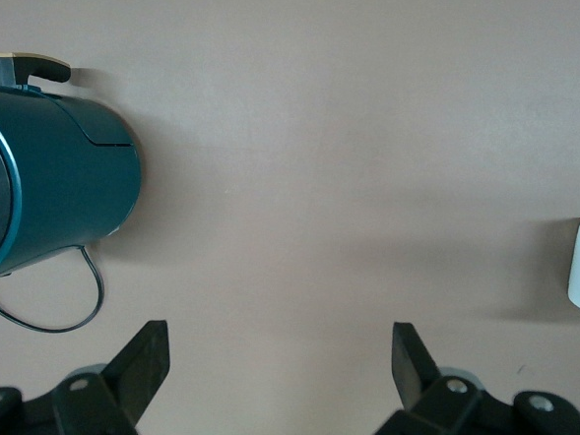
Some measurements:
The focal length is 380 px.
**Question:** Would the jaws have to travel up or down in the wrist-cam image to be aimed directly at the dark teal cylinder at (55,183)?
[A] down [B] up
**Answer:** [B] up

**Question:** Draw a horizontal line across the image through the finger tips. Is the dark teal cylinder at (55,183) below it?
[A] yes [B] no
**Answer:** [B] no

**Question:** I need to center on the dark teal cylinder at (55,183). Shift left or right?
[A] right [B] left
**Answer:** [B] left

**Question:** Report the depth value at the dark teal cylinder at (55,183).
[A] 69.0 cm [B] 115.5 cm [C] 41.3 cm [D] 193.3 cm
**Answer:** [C] 41.3 cm

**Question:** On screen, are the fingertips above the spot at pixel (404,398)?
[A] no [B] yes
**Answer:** [B] yes

